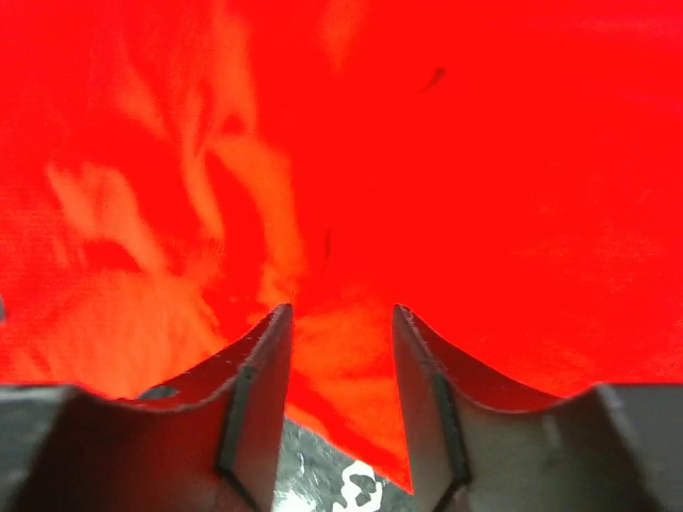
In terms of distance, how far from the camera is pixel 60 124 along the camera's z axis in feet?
0.764

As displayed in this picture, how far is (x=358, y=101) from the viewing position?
0.200 metres

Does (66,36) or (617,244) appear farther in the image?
(66,36)

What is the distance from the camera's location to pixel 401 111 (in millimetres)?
198

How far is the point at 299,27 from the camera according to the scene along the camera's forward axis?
198 millimetres

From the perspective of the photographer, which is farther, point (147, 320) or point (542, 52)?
point (147, 320)

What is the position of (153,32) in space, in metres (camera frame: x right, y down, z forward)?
(-0.099, -0.118, 0.213)

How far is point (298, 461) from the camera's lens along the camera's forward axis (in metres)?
0.238

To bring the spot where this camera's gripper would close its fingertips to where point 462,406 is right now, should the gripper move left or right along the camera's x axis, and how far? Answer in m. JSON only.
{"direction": "right", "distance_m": 0.020}

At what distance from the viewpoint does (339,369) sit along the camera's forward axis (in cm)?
22.4

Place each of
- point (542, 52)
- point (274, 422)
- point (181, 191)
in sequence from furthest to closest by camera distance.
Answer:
point (181, 191) → point (542, 52) → point (274, 422)

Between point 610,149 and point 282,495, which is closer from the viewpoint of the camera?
point 610,149

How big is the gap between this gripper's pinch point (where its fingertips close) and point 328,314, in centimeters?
7.2

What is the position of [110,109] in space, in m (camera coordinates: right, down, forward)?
(-0.129, -0.083, 0.226)

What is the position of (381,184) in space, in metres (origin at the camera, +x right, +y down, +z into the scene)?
(0.017, -0.038, 0.205)

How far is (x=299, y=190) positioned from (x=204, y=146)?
0.186 ft

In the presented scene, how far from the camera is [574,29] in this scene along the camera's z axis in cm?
17.7

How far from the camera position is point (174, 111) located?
0.721ft

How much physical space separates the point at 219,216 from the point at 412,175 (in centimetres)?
10.3

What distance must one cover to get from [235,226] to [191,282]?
4.1 centimetres

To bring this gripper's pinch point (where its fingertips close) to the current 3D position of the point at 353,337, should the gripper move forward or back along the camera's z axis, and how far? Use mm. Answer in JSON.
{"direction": "forward", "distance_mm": 71}

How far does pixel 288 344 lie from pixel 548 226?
0.445 ft

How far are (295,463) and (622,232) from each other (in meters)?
0.208

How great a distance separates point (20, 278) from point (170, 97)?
14.6cm

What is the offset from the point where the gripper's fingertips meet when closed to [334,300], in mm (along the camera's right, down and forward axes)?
(-4, 1, 69)

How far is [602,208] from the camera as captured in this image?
0.618 ft

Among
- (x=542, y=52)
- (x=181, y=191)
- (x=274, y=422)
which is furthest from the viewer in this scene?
(x=181, y=191)
